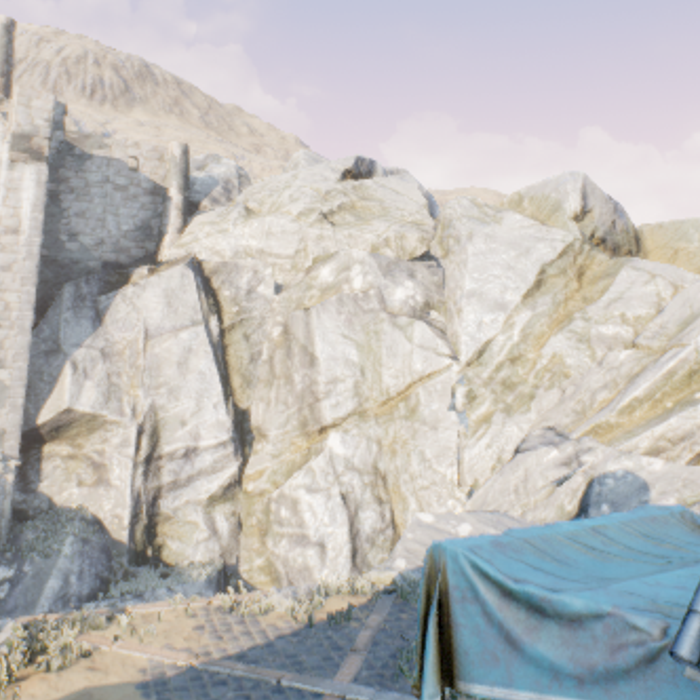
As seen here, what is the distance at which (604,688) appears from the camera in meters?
4.74

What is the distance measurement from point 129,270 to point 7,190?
6.58m

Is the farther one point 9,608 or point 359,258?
point 359,258

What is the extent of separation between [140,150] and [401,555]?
24780 mm

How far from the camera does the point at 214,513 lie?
27.6 m

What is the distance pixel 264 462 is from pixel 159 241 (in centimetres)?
1235

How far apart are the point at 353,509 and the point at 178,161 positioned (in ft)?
62.3

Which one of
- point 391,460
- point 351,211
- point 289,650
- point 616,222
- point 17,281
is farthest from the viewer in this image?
point 351,211

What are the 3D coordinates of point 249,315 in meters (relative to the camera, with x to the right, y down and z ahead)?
(-4.58, -1.79, 31.14)

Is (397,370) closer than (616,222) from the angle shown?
Yes

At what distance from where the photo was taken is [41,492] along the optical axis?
2810 cm

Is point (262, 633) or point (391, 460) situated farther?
point (391, 460)

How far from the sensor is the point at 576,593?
5.00 m

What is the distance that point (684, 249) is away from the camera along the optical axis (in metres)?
29.7

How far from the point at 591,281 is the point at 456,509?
1050 cm

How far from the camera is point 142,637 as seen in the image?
38.6 ft

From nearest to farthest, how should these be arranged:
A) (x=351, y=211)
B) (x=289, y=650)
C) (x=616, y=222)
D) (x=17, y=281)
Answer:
1. (x=289, y=650)
2. (x=17, y=281)
3. (x=616, y=222)
4. (x=351, y=211)

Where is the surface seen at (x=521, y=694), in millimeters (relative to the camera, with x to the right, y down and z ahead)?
(1244, 2416, 5357)

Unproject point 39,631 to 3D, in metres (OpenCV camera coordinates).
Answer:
(-4.84, 4.24, 11.53)

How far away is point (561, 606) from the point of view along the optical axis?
5.03m

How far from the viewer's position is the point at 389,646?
11926 millimetres

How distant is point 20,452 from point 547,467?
2091cm

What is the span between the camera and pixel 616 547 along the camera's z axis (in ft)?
21.2
